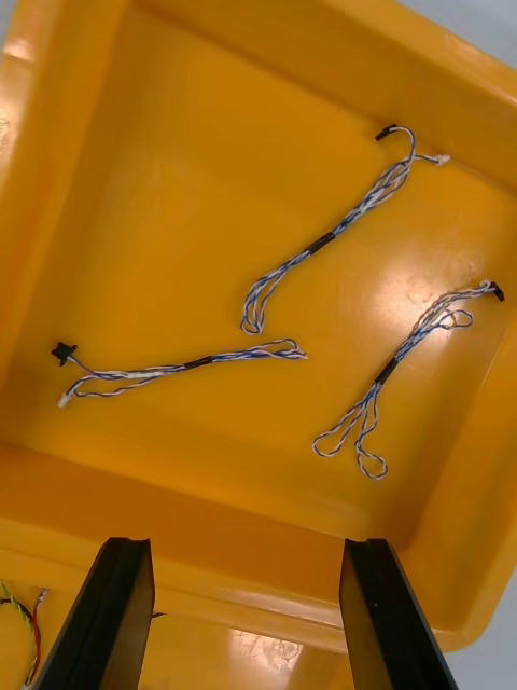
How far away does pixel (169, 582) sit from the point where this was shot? 22 cm
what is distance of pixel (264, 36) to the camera 22 cm
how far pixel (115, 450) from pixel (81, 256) 12 cm
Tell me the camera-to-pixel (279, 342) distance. 27 cm
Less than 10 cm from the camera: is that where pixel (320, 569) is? No
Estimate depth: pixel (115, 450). 27 cm
